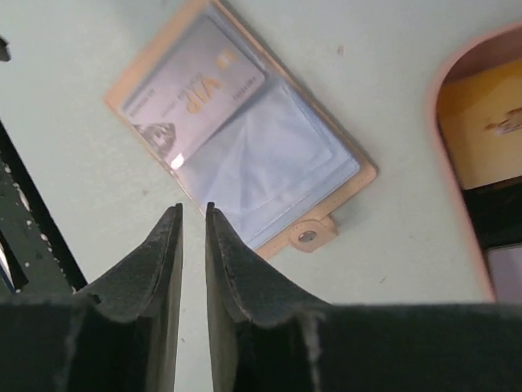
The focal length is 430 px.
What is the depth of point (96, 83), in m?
0.308
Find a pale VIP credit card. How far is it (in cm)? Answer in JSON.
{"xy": [207, 79], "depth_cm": 27.0}
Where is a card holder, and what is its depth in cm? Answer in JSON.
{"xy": [257, 153], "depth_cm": 27.2}
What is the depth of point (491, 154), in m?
0.215
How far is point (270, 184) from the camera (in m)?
0.273
